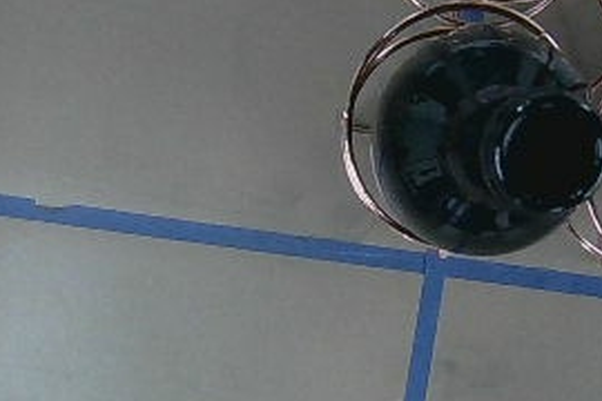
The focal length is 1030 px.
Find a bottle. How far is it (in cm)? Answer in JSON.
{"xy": [491, 141], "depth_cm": 23.2}
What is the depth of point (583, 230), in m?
0.484
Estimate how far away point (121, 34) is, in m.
0.471
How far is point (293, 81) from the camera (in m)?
0.474
